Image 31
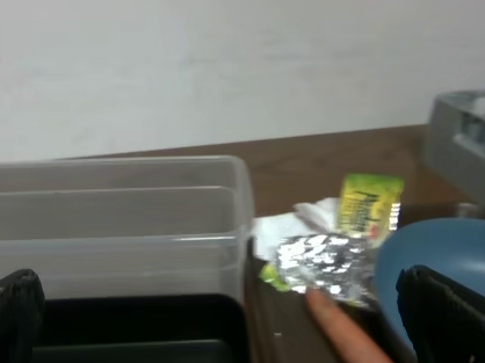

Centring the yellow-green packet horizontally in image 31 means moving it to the left.
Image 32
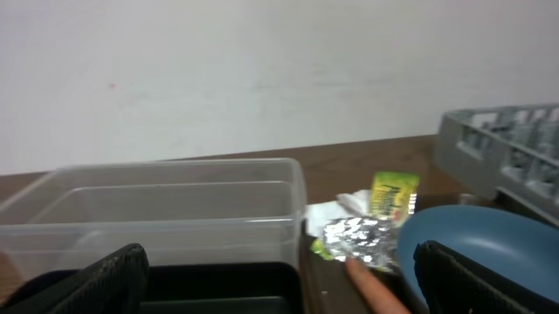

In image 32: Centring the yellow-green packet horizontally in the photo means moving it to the left.
